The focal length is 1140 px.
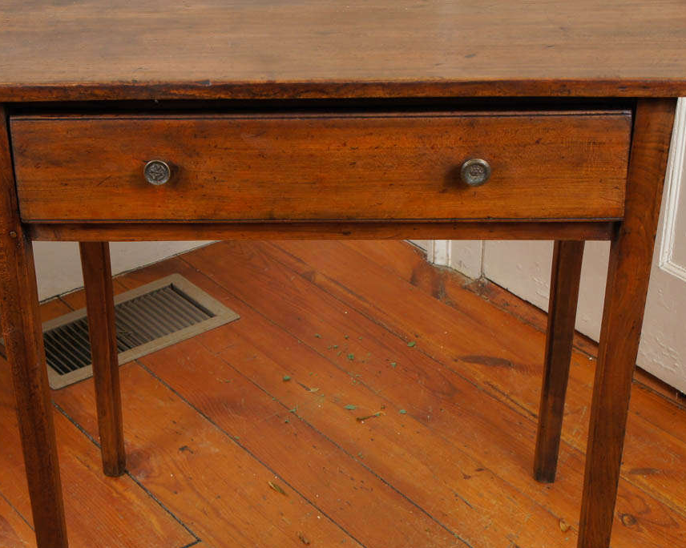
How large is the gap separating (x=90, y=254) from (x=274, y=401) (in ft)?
1.77

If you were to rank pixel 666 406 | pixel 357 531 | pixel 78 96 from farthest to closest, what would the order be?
1. pixel 666 406
2. pixel 357 531
3. pixel 78 96

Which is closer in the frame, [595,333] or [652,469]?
[652,469]

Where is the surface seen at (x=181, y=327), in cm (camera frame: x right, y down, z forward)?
(-32, 11, 227)

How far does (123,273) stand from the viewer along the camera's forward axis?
8.20 ft

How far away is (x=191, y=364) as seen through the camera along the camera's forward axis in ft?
7.06

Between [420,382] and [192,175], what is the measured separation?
3.28ft

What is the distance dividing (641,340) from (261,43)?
121 centimetres

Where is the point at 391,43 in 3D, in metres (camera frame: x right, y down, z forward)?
(0.05, -0.24, 1.21)

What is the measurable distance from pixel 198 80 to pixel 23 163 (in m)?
0.21

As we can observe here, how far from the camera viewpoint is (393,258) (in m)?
2.51

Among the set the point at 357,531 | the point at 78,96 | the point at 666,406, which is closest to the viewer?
the point at 78,96

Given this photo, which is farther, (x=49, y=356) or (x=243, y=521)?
(x=49, y=356)

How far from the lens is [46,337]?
2.26 m

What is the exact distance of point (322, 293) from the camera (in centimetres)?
238

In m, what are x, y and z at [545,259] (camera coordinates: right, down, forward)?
(0.40, -0.03, 2.27)

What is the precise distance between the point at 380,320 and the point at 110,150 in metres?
1.18

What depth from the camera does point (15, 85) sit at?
112 centimetres

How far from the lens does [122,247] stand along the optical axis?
248cm

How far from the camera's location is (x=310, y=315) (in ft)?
7.55

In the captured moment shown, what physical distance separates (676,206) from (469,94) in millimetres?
991

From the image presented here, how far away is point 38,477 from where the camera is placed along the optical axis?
4.48ft

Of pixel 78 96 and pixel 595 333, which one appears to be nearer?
pixel 78 96
